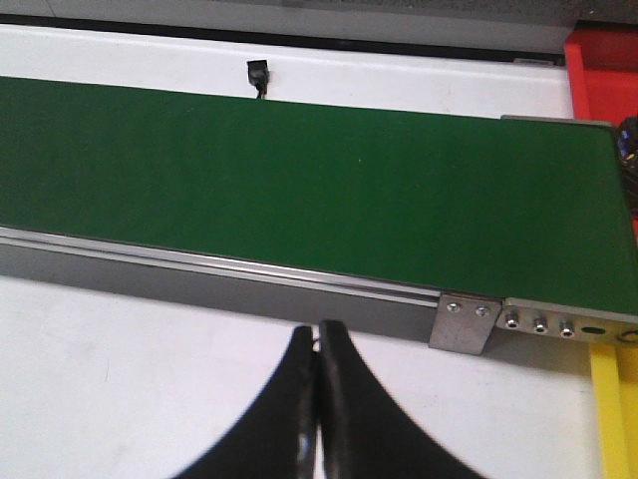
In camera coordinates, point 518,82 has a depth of 19.2 in.
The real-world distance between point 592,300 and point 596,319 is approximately 0.4 in.
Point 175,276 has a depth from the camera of 12.9 in.
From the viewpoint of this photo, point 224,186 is 13.2 in away.
